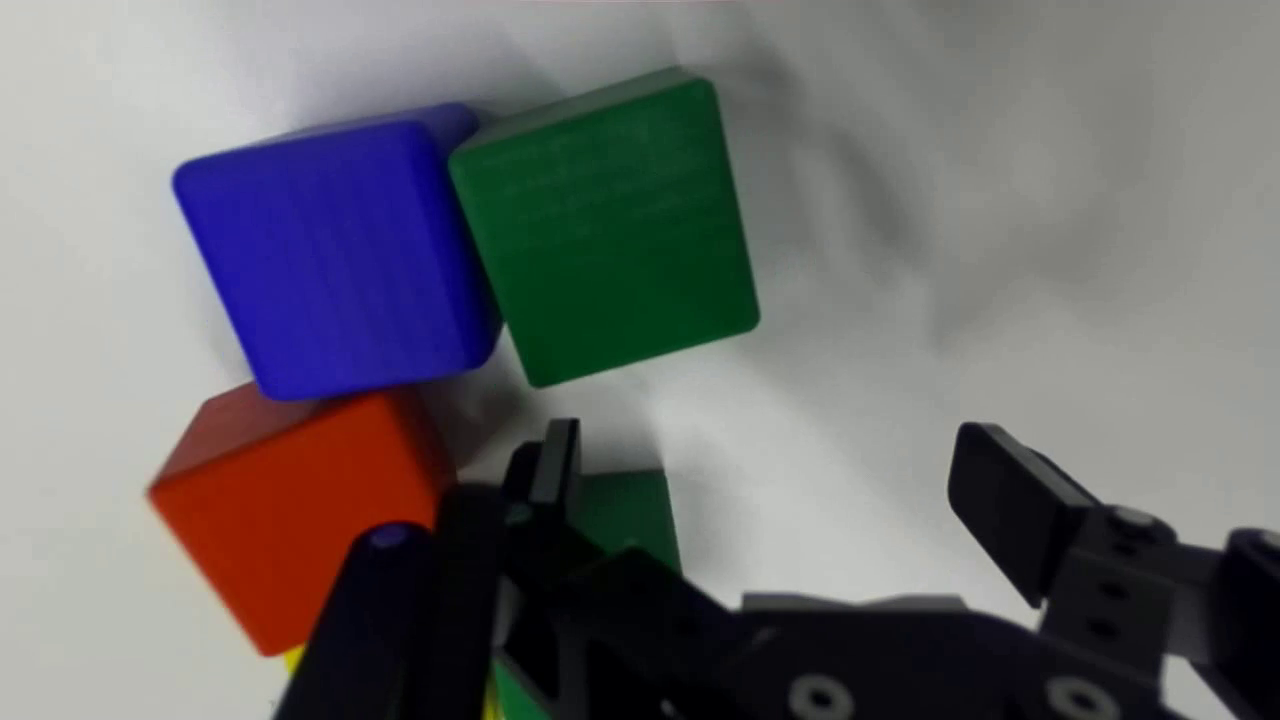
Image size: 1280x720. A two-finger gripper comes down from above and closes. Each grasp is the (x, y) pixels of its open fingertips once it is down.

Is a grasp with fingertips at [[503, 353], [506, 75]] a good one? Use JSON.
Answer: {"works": true}

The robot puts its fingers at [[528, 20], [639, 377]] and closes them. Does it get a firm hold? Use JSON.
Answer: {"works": true}

